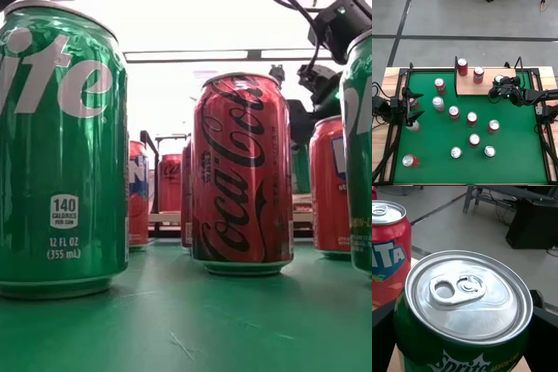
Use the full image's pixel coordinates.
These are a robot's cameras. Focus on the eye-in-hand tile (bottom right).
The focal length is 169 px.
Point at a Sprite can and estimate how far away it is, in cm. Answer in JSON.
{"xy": [464, 314], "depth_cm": 6.7}
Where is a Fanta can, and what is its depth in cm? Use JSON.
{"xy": [378, 251], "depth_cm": 16.1}
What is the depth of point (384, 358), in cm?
7.9
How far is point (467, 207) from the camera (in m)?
2.67
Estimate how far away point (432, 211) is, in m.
2.63
